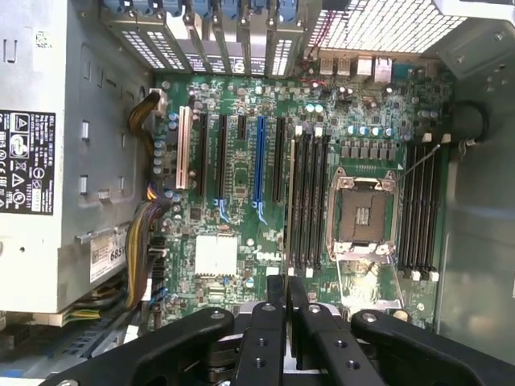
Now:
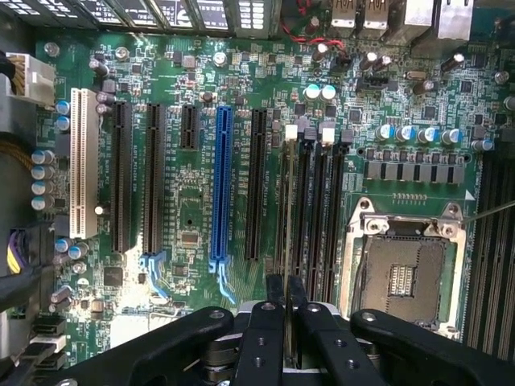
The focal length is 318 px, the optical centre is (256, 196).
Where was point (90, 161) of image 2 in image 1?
[187, 146]
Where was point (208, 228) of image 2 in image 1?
[251, 185]
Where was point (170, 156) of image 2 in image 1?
[230, 144]
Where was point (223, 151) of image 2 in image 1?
[261, 141]
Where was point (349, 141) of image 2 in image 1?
[330, 135]
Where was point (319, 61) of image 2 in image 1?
[314, 91]
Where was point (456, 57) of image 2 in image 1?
[388, 89]
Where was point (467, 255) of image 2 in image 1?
[400, 201]
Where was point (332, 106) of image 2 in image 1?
[321, 116]
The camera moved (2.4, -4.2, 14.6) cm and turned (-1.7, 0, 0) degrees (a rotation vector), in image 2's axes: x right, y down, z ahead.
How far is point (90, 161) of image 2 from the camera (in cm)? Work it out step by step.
Match in image 1: (187, 146)
Lens distortion: small
Without the rotation = (187, 146) rotated by (1.7, 0, 0) degrees = (187, 136)
Disparity in x = 187 - 90 = 97 px
Pixels from centre = 187 - 256 = -69 px
Depth = (focal length × move right - pixels from centre × move ahead) / disparity = (318 × 2.4 - (-69) × 14.6) / 97 = (763.2 - (-1007.4)) / 97 = 1770.6 / 97 = 18.3 cm
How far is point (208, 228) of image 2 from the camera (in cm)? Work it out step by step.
Match in image 1: (251, 185)
Lens distortion: small
Without the rotation = (251, 185) rotated by (1.7, 0, 0) degrees = (251, 176)
Disparity in y = 176 - 228 = -52 px
Pixels from centre = 176 - 196 = -20 px
Depth = (focal length × move down - pixels from centre × move ahead) / disparity = (318 × (-4.2) - (-20) × 14.6) / (-52) = (-1335.6 - (-292)) / (-52) = -1043.6 / (-52) = 20.1 cm
